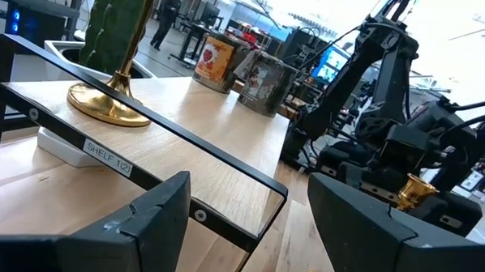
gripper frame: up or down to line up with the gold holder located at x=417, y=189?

down

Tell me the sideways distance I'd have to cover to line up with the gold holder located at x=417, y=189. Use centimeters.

right by 22.1cm

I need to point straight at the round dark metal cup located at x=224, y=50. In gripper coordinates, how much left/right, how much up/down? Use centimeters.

left by 1.7cm and up by 5.1cm

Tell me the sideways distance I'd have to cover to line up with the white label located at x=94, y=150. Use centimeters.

left by 9.6cm

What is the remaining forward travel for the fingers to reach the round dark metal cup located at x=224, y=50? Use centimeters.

36.9cm

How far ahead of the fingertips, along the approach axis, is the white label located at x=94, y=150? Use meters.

0.059m

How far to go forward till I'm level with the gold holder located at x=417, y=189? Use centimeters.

18.3cm

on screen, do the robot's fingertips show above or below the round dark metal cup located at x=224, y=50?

below

